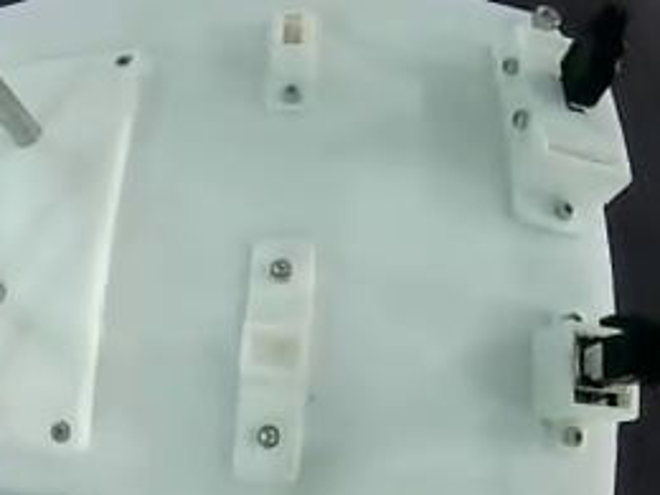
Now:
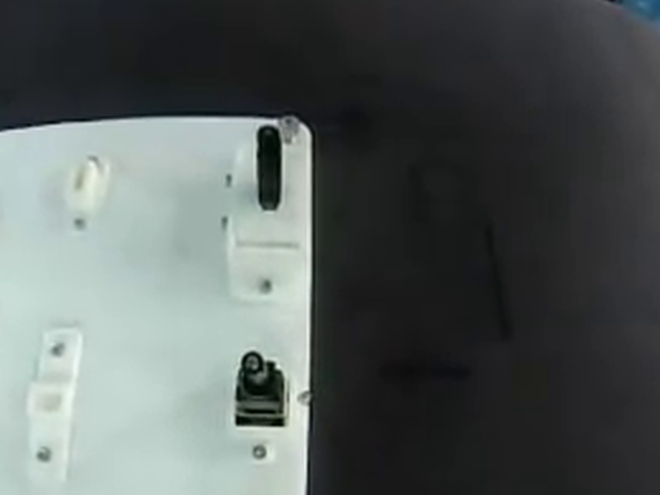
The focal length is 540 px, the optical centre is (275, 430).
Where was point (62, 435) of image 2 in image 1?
[295, 404]
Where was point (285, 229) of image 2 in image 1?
[593, 139]
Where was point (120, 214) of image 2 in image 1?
[347, 92]
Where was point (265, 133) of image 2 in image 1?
[613, 17]
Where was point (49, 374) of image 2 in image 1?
[268, 308]
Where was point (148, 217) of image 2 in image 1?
[391, 99]
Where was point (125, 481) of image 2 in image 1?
[392, 475]
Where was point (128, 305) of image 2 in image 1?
[381, 216]
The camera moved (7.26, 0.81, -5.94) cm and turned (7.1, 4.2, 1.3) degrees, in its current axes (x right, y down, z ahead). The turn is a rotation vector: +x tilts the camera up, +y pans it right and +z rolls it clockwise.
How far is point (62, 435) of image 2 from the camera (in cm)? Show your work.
In image 1: (295, 404)
Lens distortion: too large to triangulate
Estimated depth ~ 18.5 cm
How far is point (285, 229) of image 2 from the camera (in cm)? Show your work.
In image 1: (593, 139)
Lens distortion: too large to triangulate
Estimated depth ~ 18.2 cm
